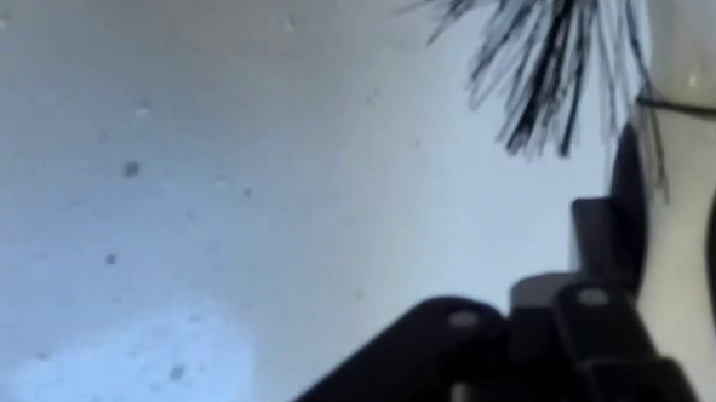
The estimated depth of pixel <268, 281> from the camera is 16.9 cm.
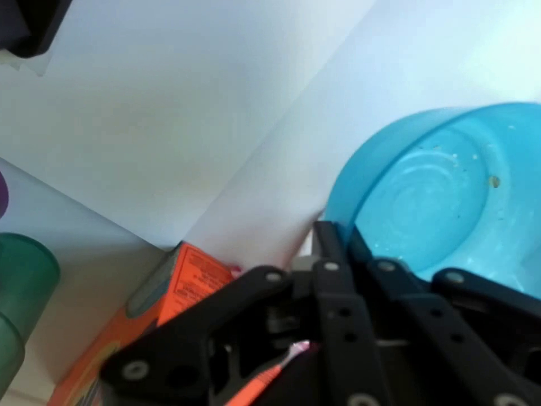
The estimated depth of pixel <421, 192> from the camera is 19.6 cm.
